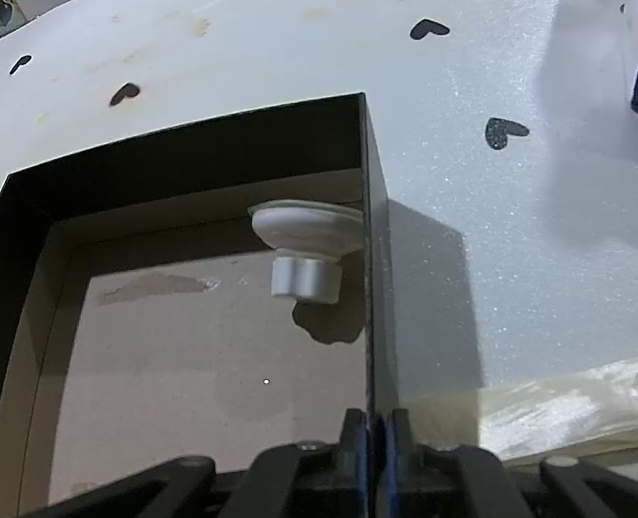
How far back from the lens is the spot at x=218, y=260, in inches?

10.8 in

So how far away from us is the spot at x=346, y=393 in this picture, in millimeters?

218 mm

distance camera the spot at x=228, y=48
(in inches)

15.5 in

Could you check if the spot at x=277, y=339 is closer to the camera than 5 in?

no

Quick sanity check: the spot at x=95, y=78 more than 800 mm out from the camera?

no

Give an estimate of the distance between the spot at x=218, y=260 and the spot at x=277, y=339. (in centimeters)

5.8 cm

